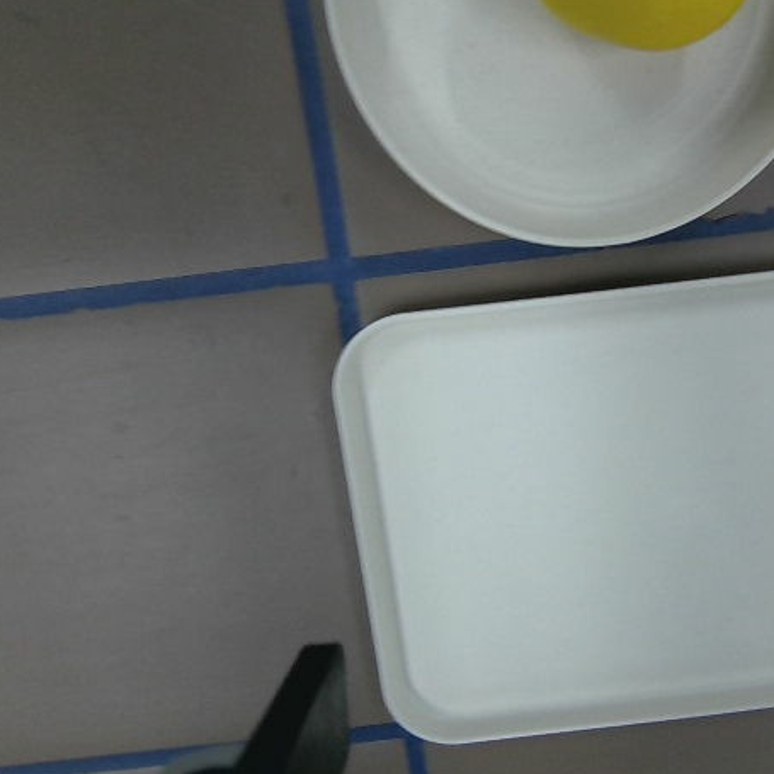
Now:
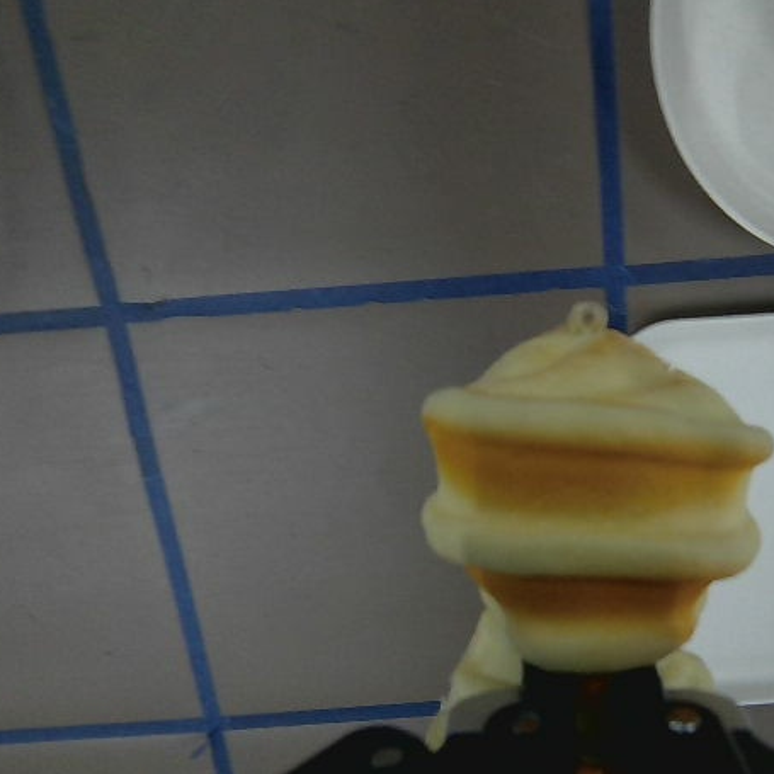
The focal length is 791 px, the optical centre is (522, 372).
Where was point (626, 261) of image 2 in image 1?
[352, 253]
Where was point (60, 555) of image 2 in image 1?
out of view
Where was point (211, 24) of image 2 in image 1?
out of view
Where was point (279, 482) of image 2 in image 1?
[4, 511]
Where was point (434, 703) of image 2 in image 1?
[205, 752]
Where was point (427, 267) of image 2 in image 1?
[137, 268]
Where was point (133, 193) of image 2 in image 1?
out of view
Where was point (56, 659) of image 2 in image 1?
out of view
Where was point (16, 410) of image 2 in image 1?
out of view
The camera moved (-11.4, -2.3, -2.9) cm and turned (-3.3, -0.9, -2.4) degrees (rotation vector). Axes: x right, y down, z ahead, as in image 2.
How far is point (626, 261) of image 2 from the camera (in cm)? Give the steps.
In image 1: (352, 253)
Lens distortion: small
Without the rotation = (352, 253) rotated by (3.3, 0.9, 2.4) degrees = (369, 200)
Shift in x = 369 - 626 = -257 px
Pixels from centre = 369 - 522 = -153 px
Depth = (focal length × move right - pixels from centre × move ahead) / shift = (791 × (-11.4) - (-153) × (-2.9)) / (-257) = (-9017.4 - 443.7) / (-257) = -9461.1 / (-257) = 36.8 cm
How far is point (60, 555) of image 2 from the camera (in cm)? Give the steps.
In image 1: out of view, so can't triangulate
Depth by eye ≈ 41.5 cm
